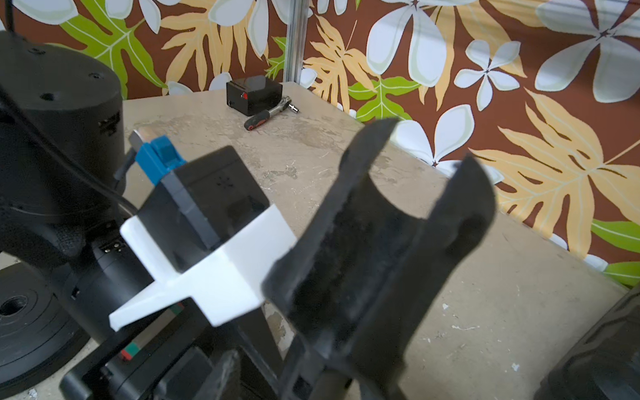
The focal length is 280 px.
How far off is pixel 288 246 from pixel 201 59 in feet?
2.29

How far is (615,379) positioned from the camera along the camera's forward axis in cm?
20.0

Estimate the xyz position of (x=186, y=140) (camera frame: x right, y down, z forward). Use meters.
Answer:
(-0.233, -0.096, 0.472)

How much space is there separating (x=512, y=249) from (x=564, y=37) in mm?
267

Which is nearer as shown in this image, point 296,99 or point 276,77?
point 296,99

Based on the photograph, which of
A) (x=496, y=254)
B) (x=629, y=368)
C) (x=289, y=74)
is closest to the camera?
(x=629, y=368)

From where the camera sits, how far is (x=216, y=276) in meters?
0.08

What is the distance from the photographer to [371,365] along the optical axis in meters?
0.07

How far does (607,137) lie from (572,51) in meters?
0.11

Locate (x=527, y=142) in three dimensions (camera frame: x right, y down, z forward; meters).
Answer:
(0.315, -0.082, 0.461)

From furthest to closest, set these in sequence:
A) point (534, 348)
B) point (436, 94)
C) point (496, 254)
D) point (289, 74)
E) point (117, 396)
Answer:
point (289, 74), point (436, 94), point (496, 254), point (534, 348), point (117, 396)

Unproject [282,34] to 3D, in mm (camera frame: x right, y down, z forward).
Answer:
(-103, -414, 758)

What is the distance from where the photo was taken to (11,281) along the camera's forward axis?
0.716 feet

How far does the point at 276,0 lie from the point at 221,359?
2.631 ft

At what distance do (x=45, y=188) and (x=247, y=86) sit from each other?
0.51 m

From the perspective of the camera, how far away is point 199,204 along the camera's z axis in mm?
78

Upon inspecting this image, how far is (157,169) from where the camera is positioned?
0.09 meters

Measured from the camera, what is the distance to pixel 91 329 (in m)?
0.13

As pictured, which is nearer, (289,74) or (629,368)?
(629,368)

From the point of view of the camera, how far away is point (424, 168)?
0.54m

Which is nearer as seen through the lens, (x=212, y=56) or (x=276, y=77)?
(x=212, y=56)

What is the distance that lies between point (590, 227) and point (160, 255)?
0.55 meters

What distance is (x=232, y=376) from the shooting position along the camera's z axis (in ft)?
0.28
